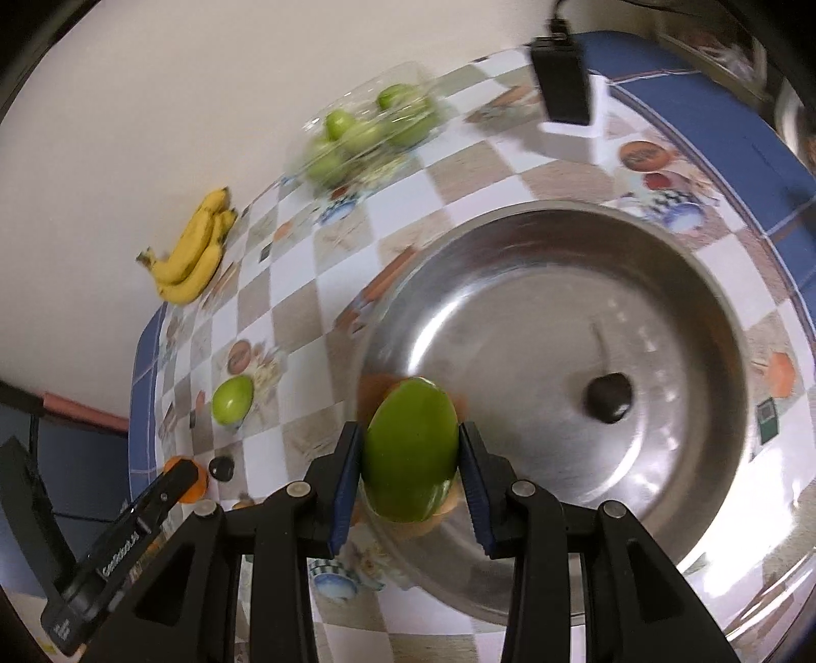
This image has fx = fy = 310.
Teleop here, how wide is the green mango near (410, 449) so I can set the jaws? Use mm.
About 33 mm across.
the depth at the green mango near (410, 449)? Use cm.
Its depth is about 10.0 cm.
